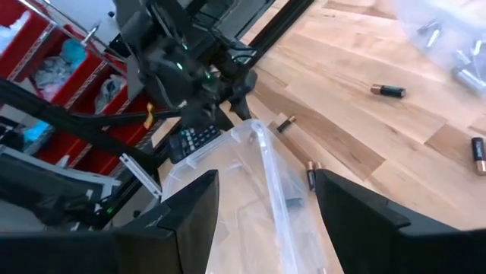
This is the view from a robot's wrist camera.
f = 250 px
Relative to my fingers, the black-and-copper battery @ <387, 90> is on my right.
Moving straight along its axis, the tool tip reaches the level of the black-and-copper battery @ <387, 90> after 28cm.
